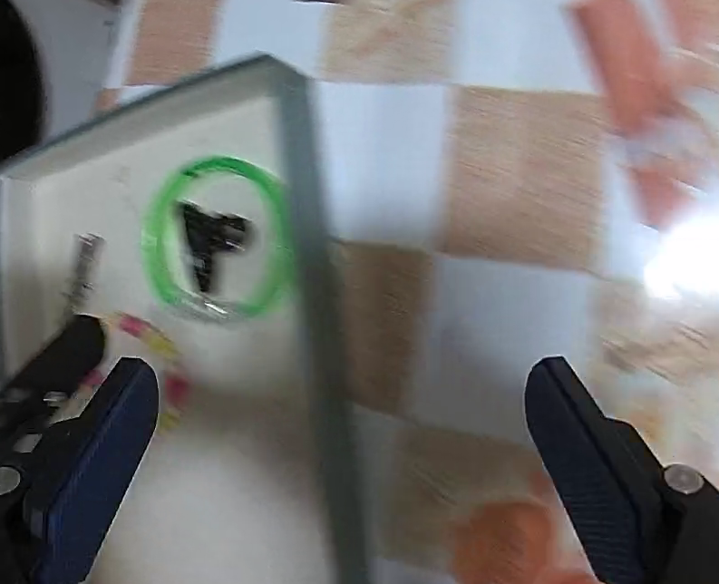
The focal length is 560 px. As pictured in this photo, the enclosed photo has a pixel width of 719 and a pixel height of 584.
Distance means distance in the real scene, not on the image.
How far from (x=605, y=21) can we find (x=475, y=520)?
0.20 m

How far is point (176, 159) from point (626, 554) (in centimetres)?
25.3

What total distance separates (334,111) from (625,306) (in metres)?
0.14

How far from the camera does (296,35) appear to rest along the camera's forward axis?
0.779 ft

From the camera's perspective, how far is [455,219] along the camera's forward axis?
21.2 centimetres

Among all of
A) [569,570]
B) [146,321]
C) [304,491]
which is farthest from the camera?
[146,321]

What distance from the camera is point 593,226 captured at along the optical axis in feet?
0.62

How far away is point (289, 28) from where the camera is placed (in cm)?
23.9

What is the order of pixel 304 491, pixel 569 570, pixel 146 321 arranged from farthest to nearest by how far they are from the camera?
pixel 146 321, pixel 304 491, pixel 569 570

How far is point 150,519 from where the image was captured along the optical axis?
0.28 metres

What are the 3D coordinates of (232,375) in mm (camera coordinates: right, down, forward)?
(-57, 39, 248)

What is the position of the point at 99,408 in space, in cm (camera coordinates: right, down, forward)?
(-4.6, 2.2, 9.1)

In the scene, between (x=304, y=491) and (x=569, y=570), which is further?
(x=304, y=491)

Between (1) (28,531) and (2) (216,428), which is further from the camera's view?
(2) (216,428)

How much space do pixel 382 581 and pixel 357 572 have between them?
0.02 meters

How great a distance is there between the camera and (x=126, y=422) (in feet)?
0.31

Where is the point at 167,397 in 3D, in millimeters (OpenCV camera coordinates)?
(-94, 54, 263)

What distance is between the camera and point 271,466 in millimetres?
241

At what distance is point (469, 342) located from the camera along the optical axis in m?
0.21

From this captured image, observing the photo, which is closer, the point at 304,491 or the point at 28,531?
the point at 28,531

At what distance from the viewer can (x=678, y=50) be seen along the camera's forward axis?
17.2 cm

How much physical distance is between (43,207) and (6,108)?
0.66 m

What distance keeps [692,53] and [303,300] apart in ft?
0.57
